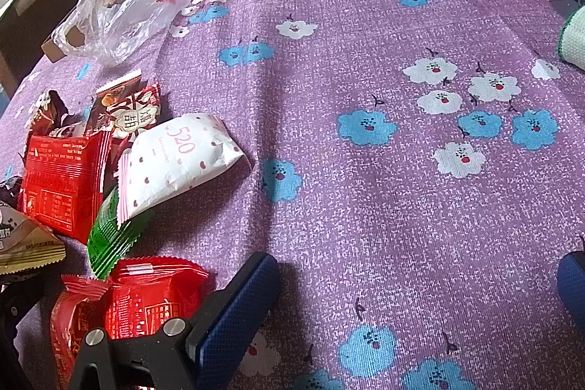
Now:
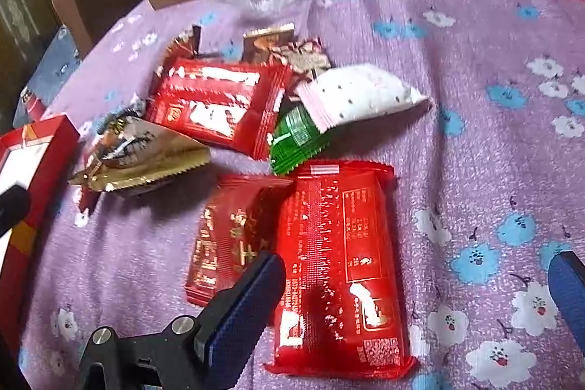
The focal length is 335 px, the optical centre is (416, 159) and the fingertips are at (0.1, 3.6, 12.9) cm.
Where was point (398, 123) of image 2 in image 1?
[220, 191]
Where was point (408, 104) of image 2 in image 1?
[218, 168]
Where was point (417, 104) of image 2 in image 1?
[232, 164]
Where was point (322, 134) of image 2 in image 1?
[122, 229]
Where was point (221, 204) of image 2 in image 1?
[59, 317]
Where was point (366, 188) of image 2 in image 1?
[164, 303]
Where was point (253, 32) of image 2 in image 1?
[106, 85]
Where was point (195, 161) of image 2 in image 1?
[51, 256]
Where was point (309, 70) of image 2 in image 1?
[133, 133]
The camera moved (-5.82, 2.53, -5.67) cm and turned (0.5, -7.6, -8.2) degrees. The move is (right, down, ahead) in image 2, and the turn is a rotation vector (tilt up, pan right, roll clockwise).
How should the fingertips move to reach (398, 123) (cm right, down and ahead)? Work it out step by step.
In image 1: (220, 191)
Lens distortion: too large to triangulate
Estimated depth: about 19.3 cm
Right of the camera = (x - centre x) * depth / focal length = (398 - 416) * 19.3 / 335 = -1.0 cm
Down from the camera = (y - centre y) * depth / focal length = (123 - 159) * 19.3 / 335 = -2.1 cm
From the fingertips = (right, down, depth) - fingertips = (-1.0, -2.1, 19.3) - (0.1, 3.6, 12.9) = (-1.1, -5.7, 6.4) cm
Between the fingers? no
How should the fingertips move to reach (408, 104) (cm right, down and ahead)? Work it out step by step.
In image 1: (218, 168)
Lens distortion: too large to triangulate
Estimated depth: about 18.4 cm
Right of the camera = (x - centre x) * depth / focal length = (408 - 416) * 18.4 / 335 = -0.4 cm
Down from the camera = (y - centre y) * depth / focal length = (104 - 159) * 18.4 / 335 = -3.0 cm
From the fingertips = (right, down, depth) - fingertips = (-0.4, -3.0, 18.4) - (0.1, 3.6, 12.9) = (-0.5, -6.6, 5.5) cm
Between the fingers? no
